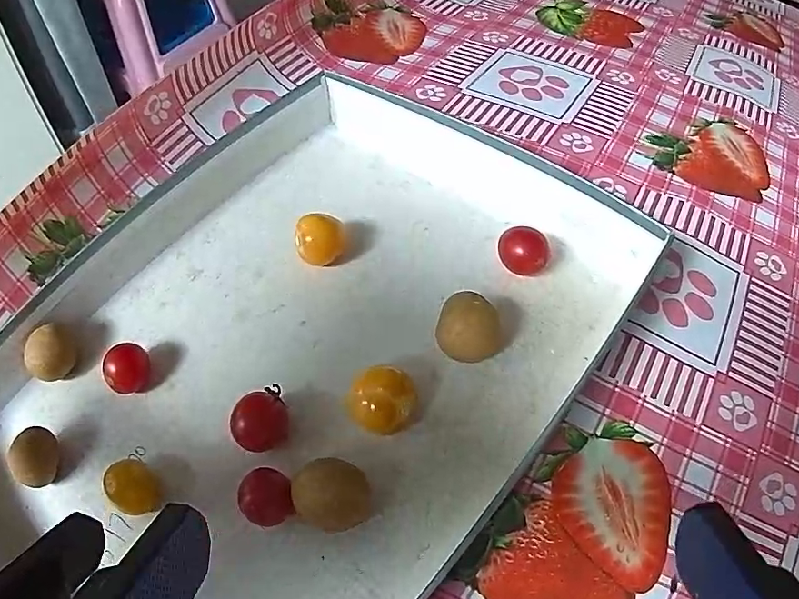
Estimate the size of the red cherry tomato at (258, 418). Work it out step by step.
Actual span: about 2.1 cm
Edges: (250, 393), (268, 449)
Span in pixels = sqrt((268 - 250)^2 + (449 - 393)^2) = 59 px
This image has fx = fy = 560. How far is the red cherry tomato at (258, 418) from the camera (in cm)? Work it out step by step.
Distance from the camera = focal length * actual span / span in pixels = 560 * 2.1 / 59 = 19.9 cm
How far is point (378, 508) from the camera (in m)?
0.192
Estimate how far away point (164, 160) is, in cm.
27.6
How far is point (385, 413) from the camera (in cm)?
19.1
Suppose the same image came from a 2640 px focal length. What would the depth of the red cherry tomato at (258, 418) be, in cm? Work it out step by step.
Distance from the camera = focal length * actual span / span in pixels = 2640 * 2.1 / 59 = 94.0 cm
